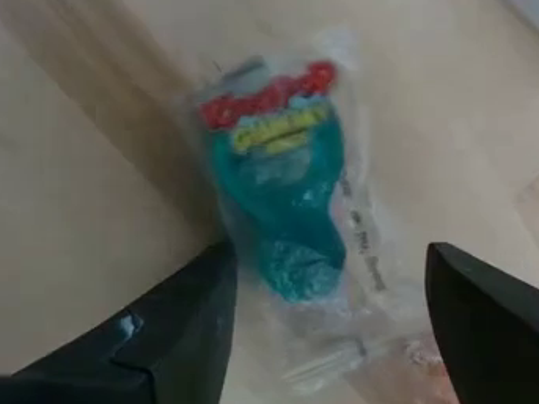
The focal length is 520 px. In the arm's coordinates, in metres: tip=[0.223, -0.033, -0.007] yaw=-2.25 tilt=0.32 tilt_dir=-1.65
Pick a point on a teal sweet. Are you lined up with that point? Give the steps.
Teal sweet: pixel (283, 203)
Where the gripper would land: (345, 271)
Error right in the image ≈ -0.015 m
Error up in the image ≈ 0.016 m
Image right, in the arm's axes = (cos(yaw), sin(yaw)) = (cos(-2.25), sin(-2.25)) = (-0.628, -0.778)
Image up, in the arm's axes = (-sin(yaw), cos(yaw)) = (0.778, -0.628)
Move = error right × image right + error up × image up = -0.015 × (-0.628, -0.778) + 0.016 × (0.778, -0.628) = (0.022, 0.002) m
New position = tip + move = (0.223, -0.033) + (0.022, 0.002) = (0.245, -0.031) m
Length of the move = √(0.022² + 0.002²) = 0.022 m
Lined up (within 0.02 m)? 0.022 ≥ 0.02, so no
